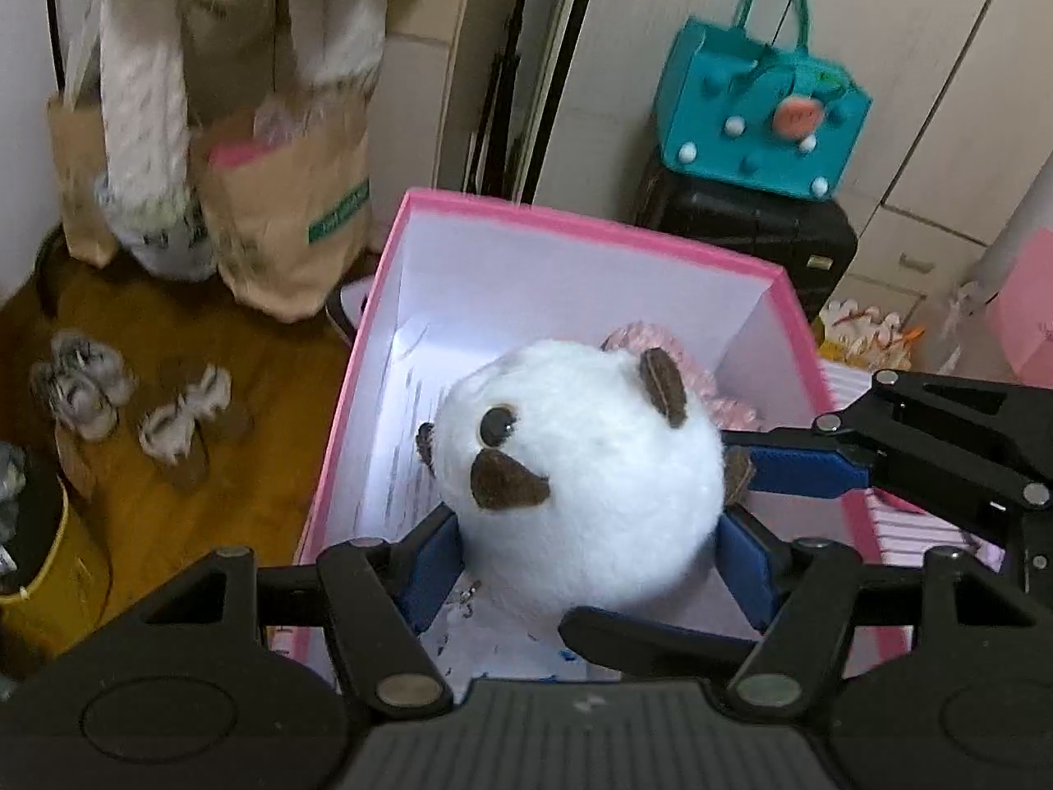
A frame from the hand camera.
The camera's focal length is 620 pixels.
Which of the two gets the larger horizontal pixel coordinate, the teal handbag or the round white plush toy? Answer: the teal handbag
Suppose the picture is mirrored top-to-bottom. Is the teal handbag then to the right or left of the round white plush toy? Answer: right
